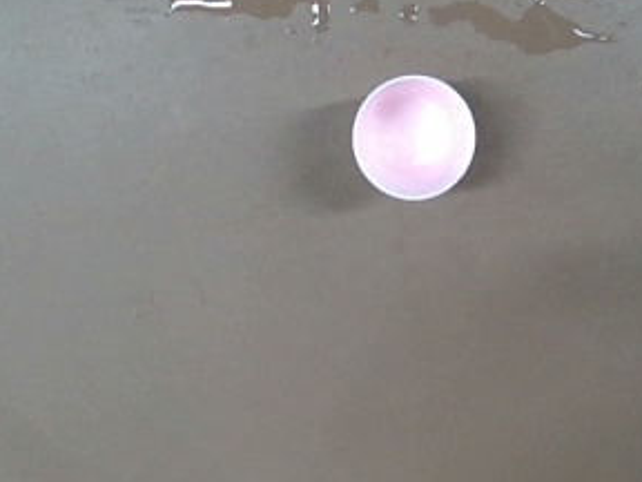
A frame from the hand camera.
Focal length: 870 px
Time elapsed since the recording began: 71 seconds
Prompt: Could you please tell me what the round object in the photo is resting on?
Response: It is resting on a plain grey-brown surface.

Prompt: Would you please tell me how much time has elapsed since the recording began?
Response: 71 seconds have elapsed since the recording began.

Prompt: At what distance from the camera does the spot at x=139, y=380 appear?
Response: 66.1 cm.

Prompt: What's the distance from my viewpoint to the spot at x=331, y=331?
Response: 64.7 cm.

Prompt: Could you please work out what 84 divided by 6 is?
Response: 14

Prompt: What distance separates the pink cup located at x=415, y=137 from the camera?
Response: 57.2 cm.

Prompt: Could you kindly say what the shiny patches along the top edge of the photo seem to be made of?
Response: Water or another liquid

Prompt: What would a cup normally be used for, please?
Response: Holding drinks

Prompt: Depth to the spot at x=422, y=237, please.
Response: 63.1 cm.

